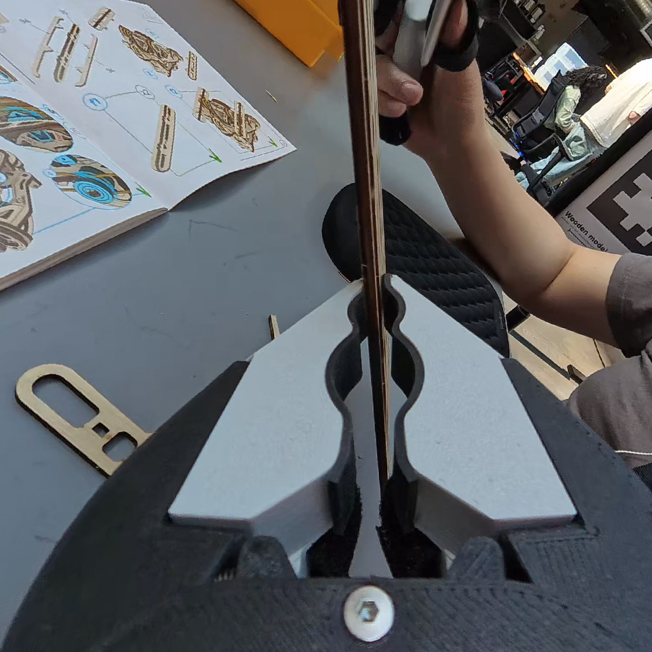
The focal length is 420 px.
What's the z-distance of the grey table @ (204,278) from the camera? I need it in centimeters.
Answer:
The grey table @ (204,278) sits about 21.2 centimeters away.
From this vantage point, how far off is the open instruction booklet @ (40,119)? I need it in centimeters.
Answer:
Roughly 19.9 centimeters from the viewpoint.
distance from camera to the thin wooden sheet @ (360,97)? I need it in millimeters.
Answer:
About 91 millimeters from the camera.
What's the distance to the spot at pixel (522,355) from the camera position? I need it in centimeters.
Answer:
Around 215.7 centimeters.
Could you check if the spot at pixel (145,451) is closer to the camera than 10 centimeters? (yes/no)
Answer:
yes
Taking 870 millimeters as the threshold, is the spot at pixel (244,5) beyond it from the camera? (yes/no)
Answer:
no
